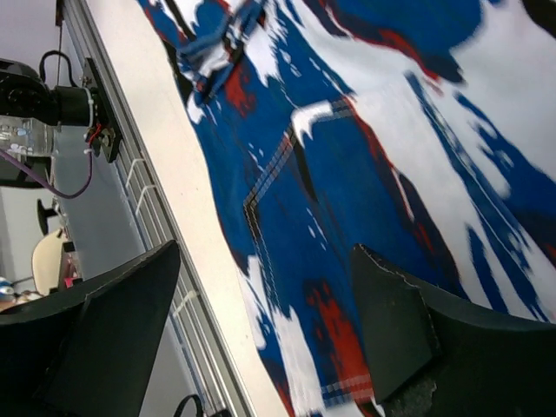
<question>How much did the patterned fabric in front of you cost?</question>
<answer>I can't tell the fabric's price from a photo.</answer>
<question>How far from the camera would you say the cloth located at [373, 174] is (inches)? Number only.</question>
<answer>6.8</answer>
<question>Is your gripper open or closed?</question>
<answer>Open</answer>
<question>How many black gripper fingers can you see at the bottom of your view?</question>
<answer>Two</answer>
<question>Let me know the depth of pixel [168, 156]. Answer in inches. Number only.</question>
<answer>15.7</answer>
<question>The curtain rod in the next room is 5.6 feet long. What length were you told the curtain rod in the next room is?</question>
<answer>The curtain rod is 5.6 feet long.</answer>
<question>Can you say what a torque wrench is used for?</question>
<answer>A torque wrench is used to tighten a nut or bolt to a specific torque.</answer>
